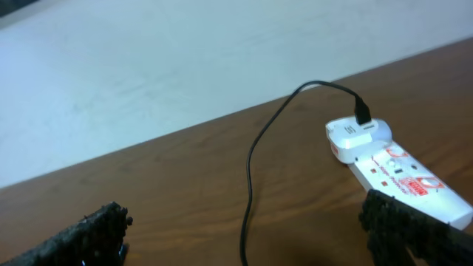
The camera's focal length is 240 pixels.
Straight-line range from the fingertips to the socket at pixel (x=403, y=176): 24.9cm.
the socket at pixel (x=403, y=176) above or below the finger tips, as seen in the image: Above.
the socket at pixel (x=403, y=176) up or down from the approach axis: Down.
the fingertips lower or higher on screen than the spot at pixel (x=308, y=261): Higher.
